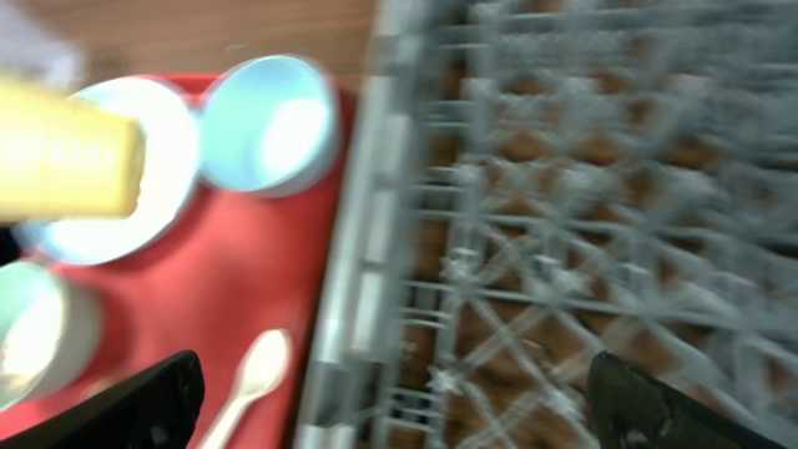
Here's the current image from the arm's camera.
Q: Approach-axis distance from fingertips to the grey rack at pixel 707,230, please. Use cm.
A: Moving straight along its axis, the tool tip reaches the level of the grey rack at pixel 707,230 after 15.4 cm.
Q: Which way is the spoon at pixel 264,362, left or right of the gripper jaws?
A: The spoon at pixel 264,362 is positioned to the gripper's left.
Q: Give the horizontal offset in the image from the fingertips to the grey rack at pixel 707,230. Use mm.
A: With respect to the gripper tips, the lateral displacement of the grey rack at pixel 707,230 is 193 mm to the right.
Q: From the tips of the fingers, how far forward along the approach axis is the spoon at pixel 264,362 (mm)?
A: Projected onto the approach axis, the distance from the fingertips to the spoon at pixel 264,362 comes to 156 mm.
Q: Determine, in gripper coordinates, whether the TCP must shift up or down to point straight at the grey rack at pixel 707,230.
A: In the gripper's own frame, pointing straight at the grey rack at pixel 707,230 requires the gripper to move down.
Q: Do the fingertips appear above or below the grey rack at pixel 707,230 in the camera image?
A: In the camera image, the fingertips are below the grey rack at pixel 707,230.
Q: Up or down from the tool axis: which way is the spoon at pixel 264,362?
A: In the gripper frame, pointing straight at the spoon at pixel 264,362 requires the gripper to move down.
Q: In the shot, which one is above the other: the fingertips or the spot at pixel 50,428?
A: In the shot, the fingertips are above the spot at pixel 50,428.
